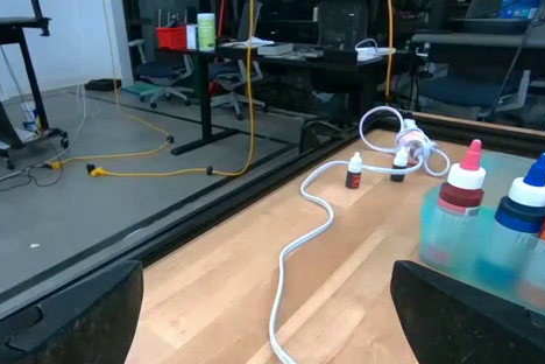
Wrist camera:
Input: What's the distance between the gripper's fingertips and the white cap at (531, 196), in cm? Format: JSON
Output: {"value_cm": 29.8}
